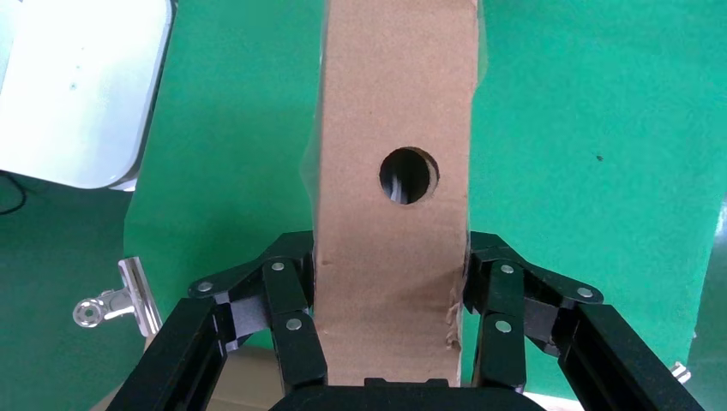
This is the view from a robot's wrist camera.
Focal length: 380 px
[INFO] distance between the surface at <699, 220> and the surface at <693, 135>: 8.3 centimeters
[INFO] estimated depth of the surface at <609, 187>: 36.3 centimeters
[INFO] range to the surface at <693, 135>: 36.2 centimeters
